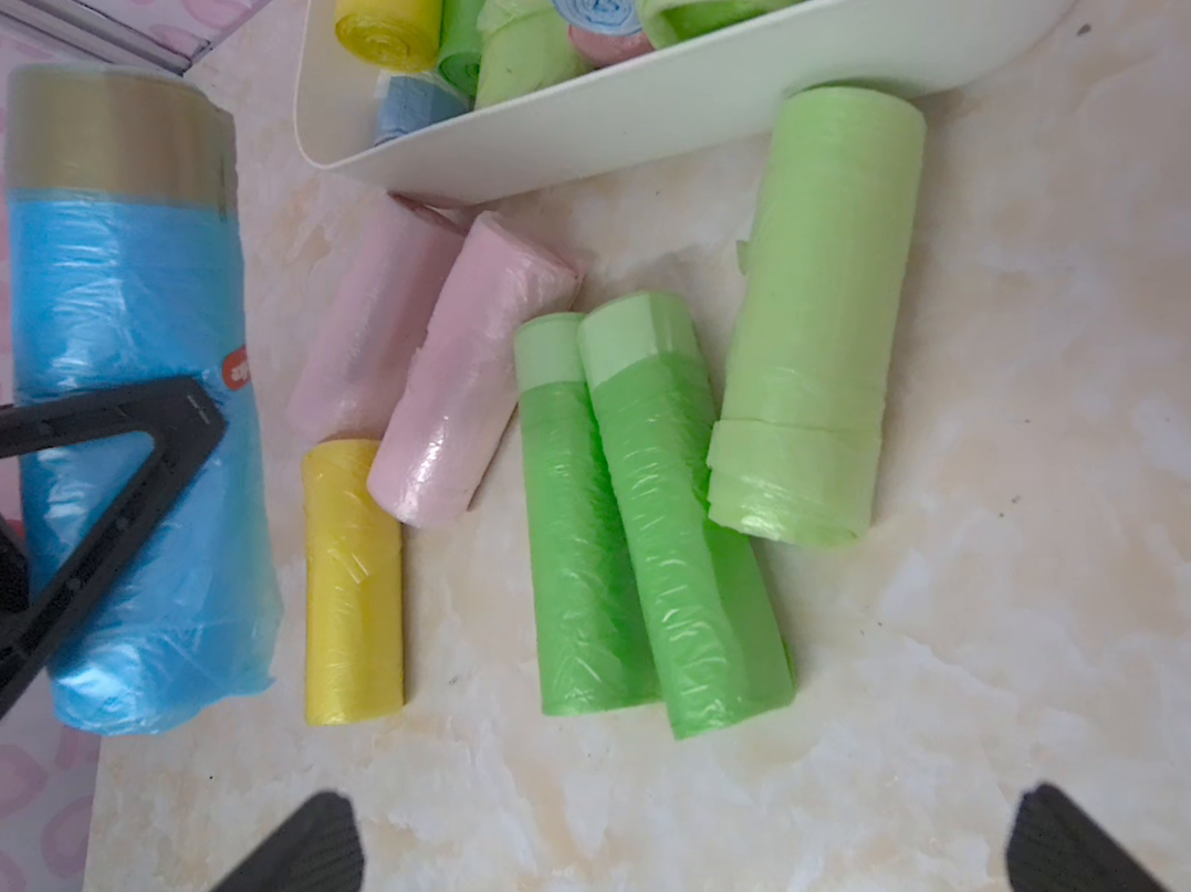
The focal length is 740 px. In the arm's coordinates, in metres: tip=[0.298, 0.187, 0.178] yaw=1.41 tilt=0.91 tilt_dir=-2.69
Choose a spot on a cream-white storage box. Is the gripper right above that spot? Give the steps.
Cream-white storage box: pixel (654, 124)
Going straight down, the gripper lands at: (1001, 707)
Gap right in the image: about -0.094 m
Gap up in the image: about 0.193 m
Image right, in the arm's axes = (cos(yaw), sin(yaw)) = (cos(1.41), sin(1.41)) = (0.160, 0.987)
Image up, in the arm's axes = (-sin(yaw), cos(yaw)) = (-0.987, 0.160)
Move = gap right * image right + gap up * image up = -0.094 * (0.160, 0.987) + 0.193 * (-0.987, 0.160) = (-0.206, -0.062) m
Target = tip + move = (0.298, 0.187) + (-0.206, -0.062) = (0.092, 0.125) m
Distance to move = sqrt((-0.206)^2 + (-0.062)^2) = 0.215 m
Lined up (within 0.02 m)? 0.215 >= 0.02, so no
